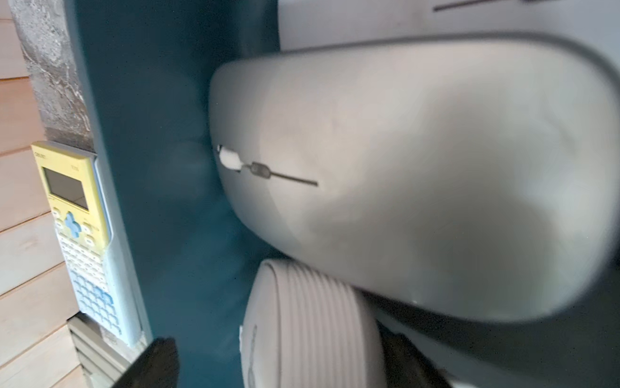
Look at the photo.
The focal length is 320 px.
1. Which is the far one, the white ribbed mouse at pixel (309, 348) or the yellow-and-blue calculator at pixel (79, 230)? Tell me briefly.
The more distant is the yellow-and-blue calculator.
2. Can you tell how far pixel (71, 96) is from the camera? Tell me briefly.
Around 20.2 centimeters.
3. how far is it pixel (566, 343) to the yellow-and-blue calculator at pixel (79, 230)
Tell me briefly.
Around 28.4 centimeters, point to point.
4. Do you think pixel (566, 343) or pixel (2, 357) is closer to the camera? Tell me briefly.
It looks like pixel (566, 343) is nearer.
